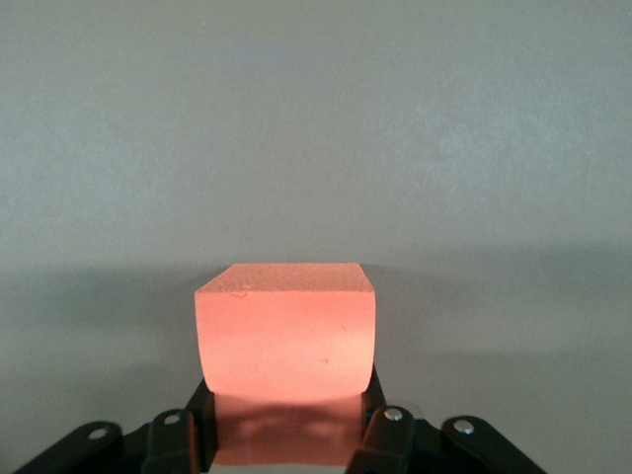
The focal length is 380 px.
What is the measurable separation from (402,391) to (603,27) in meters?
0.212

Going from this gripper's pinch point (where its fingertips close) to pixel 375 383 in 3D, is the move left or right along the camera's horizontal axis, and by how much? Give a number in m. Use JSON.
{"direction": "right", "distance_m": 0.032}

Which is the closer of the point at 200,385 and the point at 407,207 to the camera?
the point at 200,385

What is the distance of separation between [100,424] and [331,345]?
0.070 metres

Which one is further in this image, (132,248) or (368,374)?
(132,248)

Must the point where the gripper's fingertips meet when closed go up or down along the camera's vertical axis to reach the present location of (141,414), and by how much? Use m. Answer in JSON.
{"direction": "down", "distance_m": 0.034}

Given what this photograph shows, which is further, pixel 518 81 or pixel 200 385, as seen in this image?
pixel 518 81

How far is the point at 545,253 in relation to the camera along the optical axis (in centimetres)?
19.8

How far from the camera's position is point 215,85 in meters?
0.193

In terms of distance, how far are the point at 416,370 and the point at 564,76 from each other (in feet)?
0.556

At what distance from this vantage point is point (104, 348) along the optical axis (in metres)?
0.201

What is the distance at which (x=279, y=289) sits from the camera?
0.414 feet

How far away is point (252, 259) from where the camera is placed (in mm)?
197

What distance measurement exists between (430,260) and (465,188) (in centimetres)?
4.1

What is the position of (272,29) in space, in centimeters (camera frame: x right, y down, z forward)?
(-2.3, -10.6, 19.1)

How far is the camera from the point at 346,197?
196 millimetres

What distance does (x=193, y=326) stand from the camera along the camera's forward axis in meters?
0.199

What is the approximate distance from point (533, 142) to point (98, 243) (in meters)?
0.231

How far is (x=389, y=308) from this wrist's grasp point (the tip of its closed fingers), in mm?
64

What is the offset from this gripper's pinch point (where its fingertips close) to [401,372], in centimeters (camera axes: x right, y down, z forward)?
(5.5, 1.1, 3.8)

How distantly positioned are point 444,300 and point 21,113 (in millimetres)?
239

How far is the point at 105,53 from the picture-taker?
19.2 centimetres

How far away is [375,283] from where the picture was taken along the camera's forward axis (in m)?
0.199

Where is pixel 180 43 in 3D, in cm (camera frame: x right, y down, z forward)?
(-7.0, -9.9, 19.2)

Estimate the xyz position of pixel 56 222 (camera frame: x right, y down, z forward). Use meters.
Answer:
(-0.137, -0.008, 0.198)
